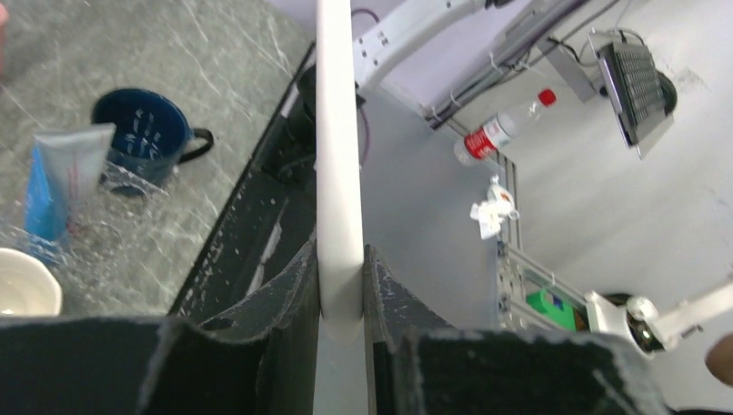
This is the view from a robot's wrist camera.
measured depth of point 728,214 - 123.1 centimeters
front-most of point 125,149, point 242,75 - Point 125,149
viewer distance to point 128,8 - 54.8 centimeters
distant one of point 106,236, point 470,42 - Point 470,42
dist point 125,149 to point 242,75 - 23.7 centimeters
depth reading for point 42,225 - 29.1 centimeters
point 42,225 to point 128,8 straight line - 40.4 centimeters
